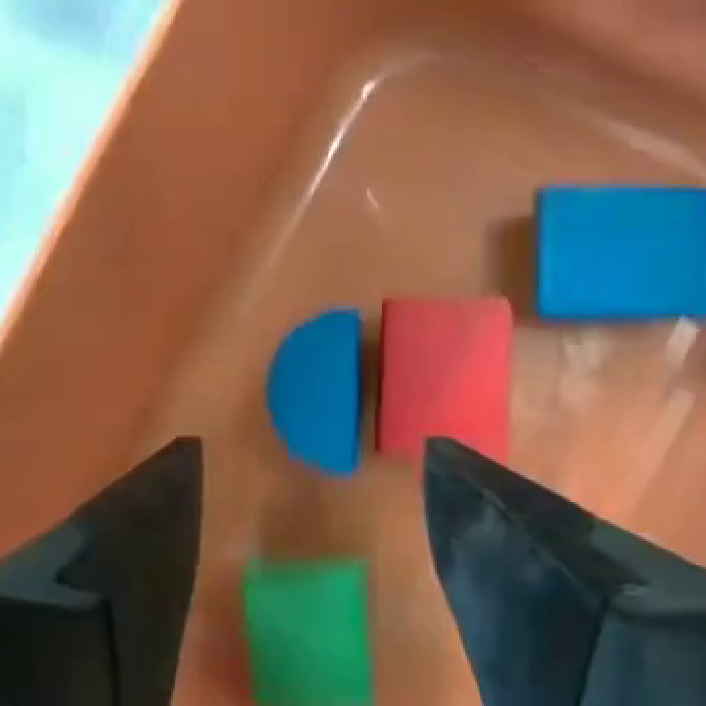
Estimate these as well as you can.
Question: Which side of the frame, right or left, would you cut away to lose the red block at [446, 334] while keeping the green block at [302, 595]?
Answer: Right

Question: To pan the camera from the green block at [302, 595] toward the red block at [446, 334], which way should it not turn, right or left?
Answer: Left

